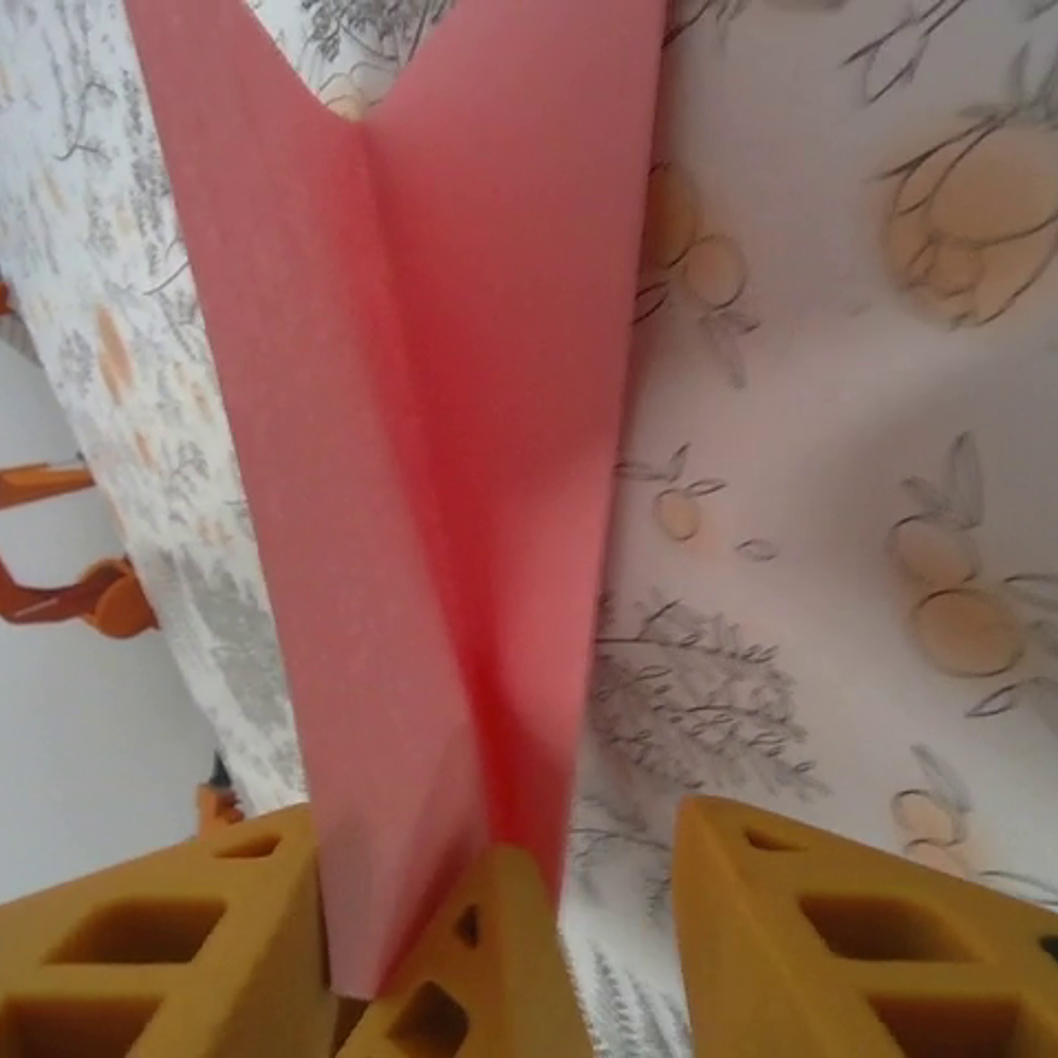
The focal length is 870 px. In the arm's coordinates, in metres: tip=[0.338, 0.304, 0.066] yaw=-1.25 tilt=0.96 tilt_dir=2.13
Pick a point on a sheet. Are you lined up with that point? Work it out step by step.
Sheet: pixel (904, 616)
Where the gripper would land, going straight down: (811, 646)
Error right in the picture ≈ 0.010 m
Error up in the picture ≈ 0.014 m
Picture right, in the arm's axes = (cos(yaw), sin(yaw)) = (cos(-1.25), sin(-1.25)) = (0.315, -0.949)
Picture up, in the arm's axes = (-sin(yaw), cos(yaw)) = (0.949, 0.315)
Move = error right × picture right + error up × picture up = 0.010 × (0.315, -0.949) + 0.014 × (0.949, 0.315) = (0.016, -0.005) m
Goal = tip + move = (0.338, 0.304) + (0.016, -0.005) = (0.354, 0.299) m
Distance to move = √(0.016² + (-0.005)²) = 0.017 m
Lined up (within 0.02 m)? 0.017 < 0.02, so yes
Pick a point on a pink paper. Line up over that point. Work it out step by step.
Pink paper: pixel (413, 274)
Where the gripper would land, going straight down: (811, 646)
Error right in the picture ≈ -0.066 m
Error up in the picture ≈ 0.036 m
Picture right, in the arm's axes = (cos(yaw), sin(yaw)) = (cos(-1.25), sin(-1.25)) = (0.315, -0.949)
Picture up, in the arm's axes = (-sin(yaw), cos(yaw)) = (0.949, 0.315)
Move = error right × picture right + error up × picture up = -0.066 × (0.315, -0.949) + 0.036 × (0.949, 0.315) = (0.013, 0.074) m
Goal = tip + move = (0.338, 0.304) + (0.013, 0.074) = (0.351, 0.378) m
Distance to move = √(0.013² + 0.074²) = 0.075 m
Already lined up (within 0.02 m)? 0.075 ≥ 0.02, so no
